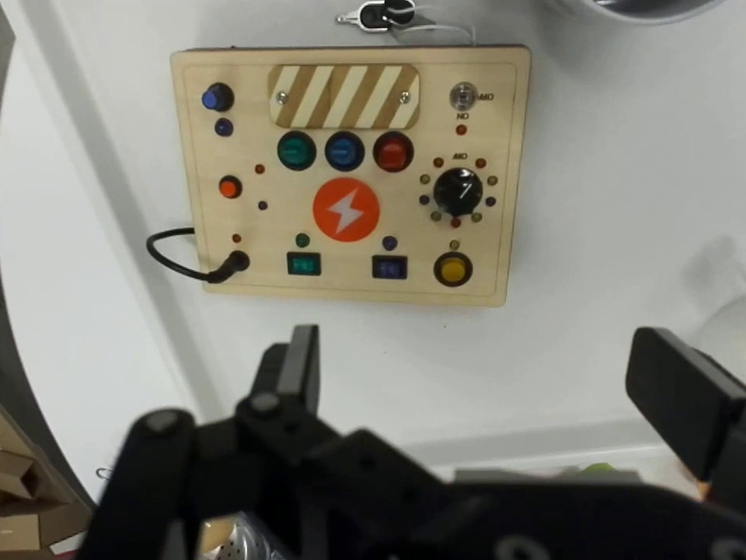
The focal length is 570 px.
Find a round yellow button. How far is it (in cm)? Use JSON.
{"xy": [453, 269], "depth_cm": 34.0}
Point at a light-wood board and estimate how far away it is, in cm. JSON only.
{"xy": [348, 290], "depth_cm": 35.9}
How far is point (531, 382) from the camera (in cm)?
39.0
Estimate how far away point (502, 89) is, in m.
0.298
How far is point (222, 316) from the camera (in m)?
0.413
